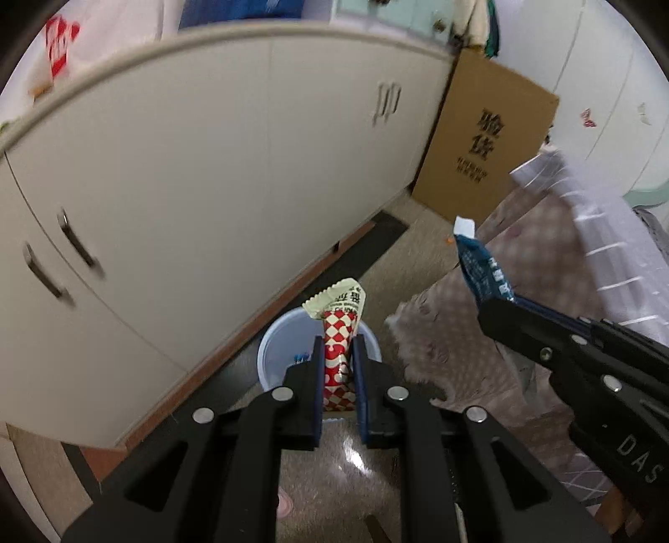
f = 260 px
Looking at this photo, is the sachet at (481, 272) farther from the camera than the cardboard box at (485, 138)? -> No.
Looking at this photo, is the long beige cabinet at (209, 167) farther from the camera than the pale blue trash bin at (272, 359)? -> No.
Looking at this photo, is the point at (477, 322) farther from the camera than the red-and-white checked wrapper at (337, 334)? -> Yes.
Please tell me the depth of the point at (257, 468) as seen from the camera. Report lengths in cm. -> 5.0 cm from the camera.
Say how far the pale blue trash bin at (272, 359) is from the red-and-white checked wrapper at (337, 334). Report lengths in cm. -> Around 47.6 cm.
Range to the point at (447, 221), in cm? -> The camera is 118.1 cm from the point at (447, 221).
